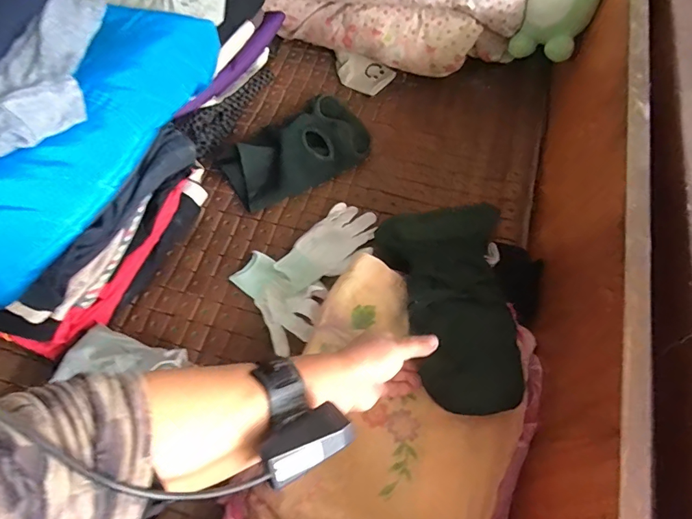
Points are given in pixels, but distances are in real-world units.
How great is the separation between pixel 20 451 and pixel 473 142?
75.0cm

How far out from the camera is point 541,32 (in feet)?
2.378

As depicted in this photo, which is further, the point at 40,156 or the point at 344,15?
the point at 344,15

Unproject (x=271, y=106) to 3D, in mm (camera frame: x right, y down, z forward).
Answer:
(-140, -289, 808)

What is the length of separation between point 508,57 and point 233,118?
520 millimetres

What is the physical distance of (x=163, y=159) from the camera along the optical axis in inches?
23.25

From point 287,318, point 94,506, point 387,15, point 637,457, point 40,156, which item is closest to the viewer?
point 94,506

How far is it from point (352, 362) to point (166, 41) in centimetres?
43.7

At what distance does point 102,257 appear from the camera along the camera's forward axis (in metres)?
0.544

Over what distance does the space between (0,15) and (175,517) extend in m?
0.574

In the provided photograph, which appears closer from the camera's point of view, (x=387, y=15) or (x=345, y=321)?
(x=345, y=321)

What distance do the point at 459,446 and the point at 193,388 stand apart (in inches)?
12.26

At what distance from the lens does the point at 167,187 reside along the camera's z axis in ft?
2.081

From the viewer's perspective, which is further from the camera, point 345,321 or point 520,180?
point 520,180

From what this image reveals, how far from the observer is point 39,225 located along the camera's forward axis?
0.406 m

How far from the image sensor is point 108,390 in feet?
0.858

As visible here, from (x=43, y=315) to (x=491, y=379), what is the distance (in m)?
0.536

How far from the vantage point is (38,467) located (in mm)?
218

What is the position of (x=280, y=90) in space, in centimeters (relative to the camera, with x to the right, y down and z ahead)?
(-12.5, -32.5, 82.1)

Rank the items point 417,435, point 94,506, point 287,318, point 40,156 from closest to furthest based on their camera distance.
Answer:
point 94,506 → point 40,156 → point 417,435 → point 287,318

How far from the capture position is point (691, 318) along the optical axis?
0.389 metres

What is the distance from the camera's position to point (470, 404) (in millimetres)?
489

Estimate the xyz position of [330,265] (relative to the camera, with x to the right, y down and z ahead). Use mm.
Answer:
(-23, 9, 650)
